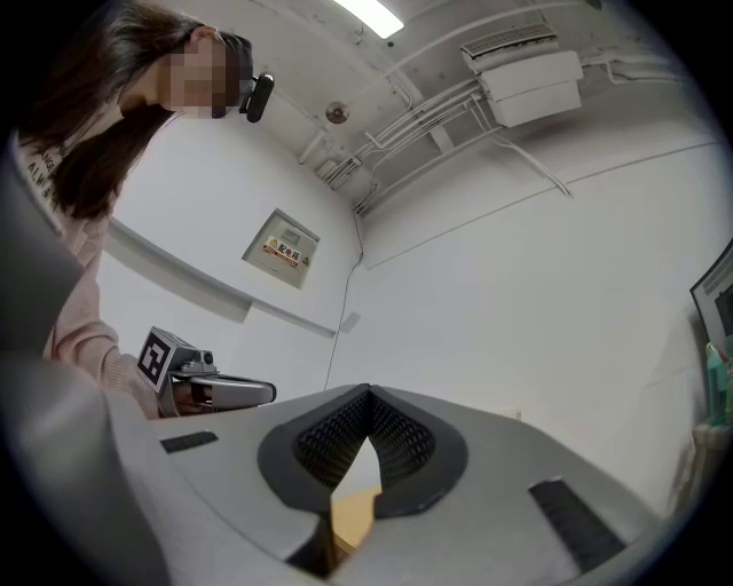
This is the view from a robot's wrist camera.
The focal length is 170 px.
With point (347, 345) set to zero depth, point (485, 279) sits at -0.500 m.
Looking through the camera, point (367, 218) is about 2.050 m away.
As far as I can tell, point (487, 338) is 0.700 m from the camera.
